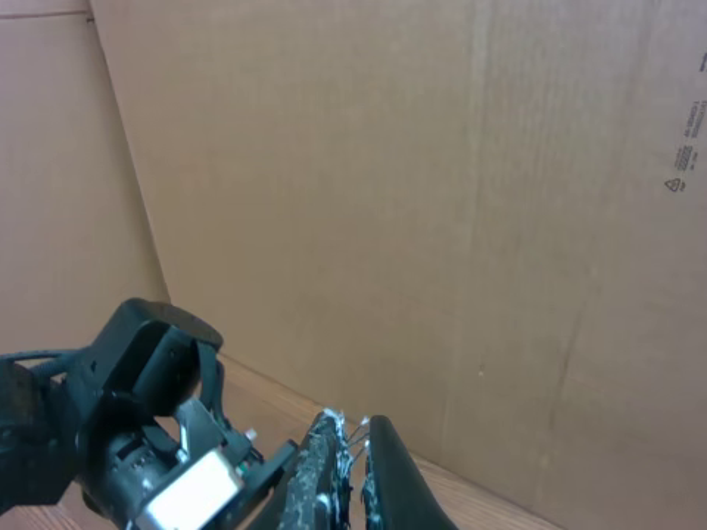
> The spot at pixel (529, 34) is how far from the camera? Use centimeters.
Roughly 41.5 centimeters
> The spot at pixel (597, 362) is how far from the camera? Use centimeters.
Roughly 52.5 centimeters
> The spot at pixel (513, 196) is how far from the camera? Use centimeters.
Roughly 49.4 centimeters
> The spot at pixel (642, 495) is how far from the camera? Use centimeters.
Roughly 56.8 centimeters
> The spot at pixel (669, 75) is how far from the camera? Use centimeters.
Roughly 36.8 centimeters
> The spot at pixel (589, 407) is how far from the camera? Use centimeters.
Roughly 55.7 centimeters
